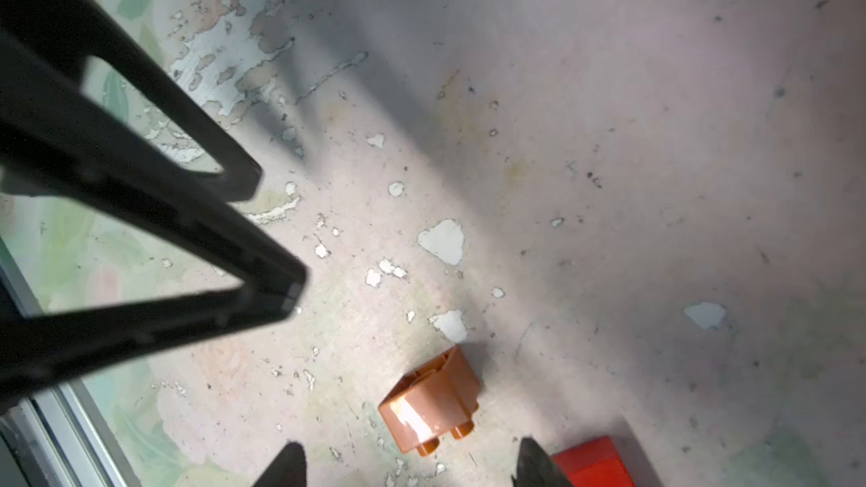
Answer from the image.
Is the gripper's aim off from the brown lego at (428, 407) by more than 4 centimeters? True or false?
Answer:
false
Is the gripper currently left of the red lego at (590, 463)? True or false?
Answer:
true
